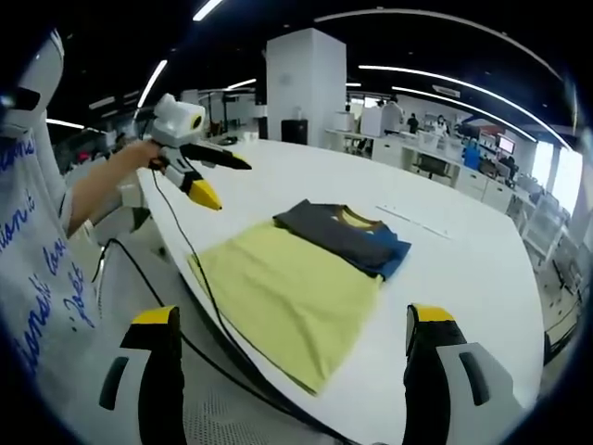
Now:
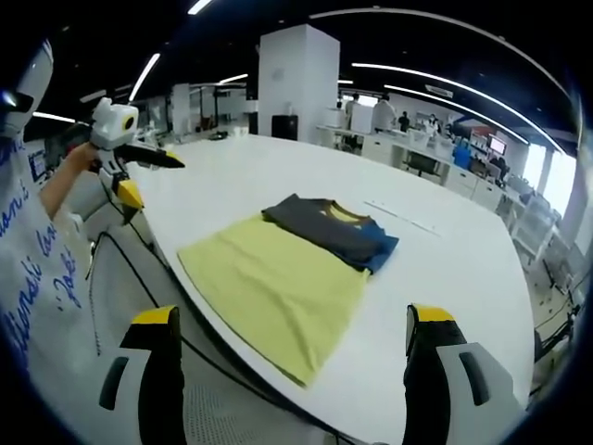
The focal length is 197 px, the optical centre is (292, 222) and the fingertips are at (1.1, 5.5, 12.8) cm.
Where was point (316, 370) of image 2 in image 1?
[327, 379]
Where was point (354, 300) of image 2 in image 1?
[366, 307]
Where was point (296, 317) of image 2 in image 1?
[308, 325]
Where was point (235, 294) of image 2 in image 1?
[246, 301]
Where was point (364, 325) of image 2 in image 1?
[376, 332]
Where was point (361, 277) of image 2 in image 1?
[374, 284]
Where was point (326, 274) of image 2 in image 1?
[338, 281]
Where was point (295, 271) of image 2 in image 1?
[306, 278]
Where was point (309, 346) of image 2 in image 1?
[320, 354]
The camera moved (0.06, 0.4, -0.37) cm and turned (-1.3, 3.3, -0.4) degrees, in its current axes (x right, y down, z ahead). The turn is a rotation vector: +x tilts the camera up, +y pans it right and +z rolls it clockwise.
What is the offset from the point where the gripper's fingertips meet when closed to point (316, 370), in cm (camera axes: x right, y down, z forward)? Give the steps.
In image 1: (327, 379)
Lens distortion: too large to triangulate
Depth by eye ≈ 20.7 cm
Right of the camera ≈ 3.2 cm
Down from the camera ≈ 19.9 cm
From the fingertips = (right, down, depth) − fingertips = (3.2, 19.9, 20.7) − (1.1, 5.5, 12.8) = (2.1, 14.4, 7.9) cm
Between the fingers? no
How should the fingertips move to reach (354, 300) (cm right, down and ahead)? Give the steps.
In image 1: (366, 307)
Lens distortion: too large to triangulate
Depth by eye ≈ 30.4 cm
Right of the camera ≈ 10.4 cm
Down from the camera ≈ 13.3 cm
From the fingertips = (right, down, depth) − fingertips = (10.4, 13.3, 30.4) − (1.1, 5.5, 12.8) = (9.3, 7.8, 17.6) cm
Between the fingers? no
